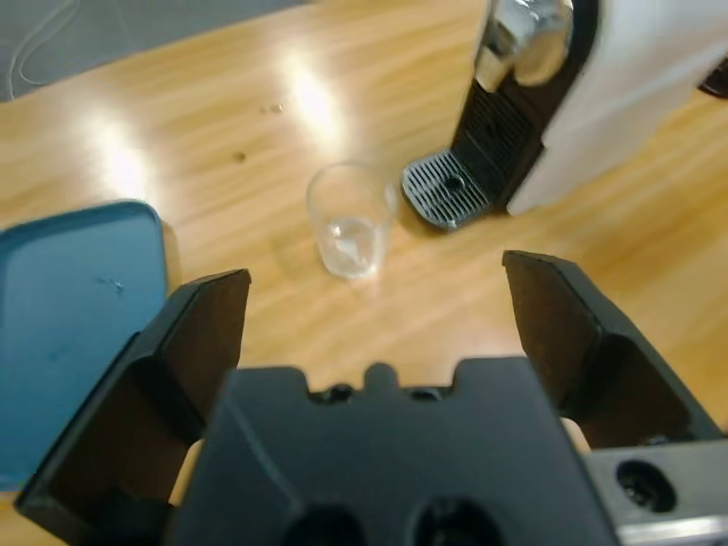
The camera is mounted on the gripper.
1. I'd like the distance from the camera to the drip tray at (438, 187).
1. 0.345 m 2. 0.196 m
1. 0.345 m
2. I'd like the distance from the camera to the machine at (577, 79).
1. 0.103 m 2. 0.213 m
2. 0.213 m
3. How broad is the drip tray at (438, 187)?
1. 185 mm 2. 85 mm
2. 85 mm
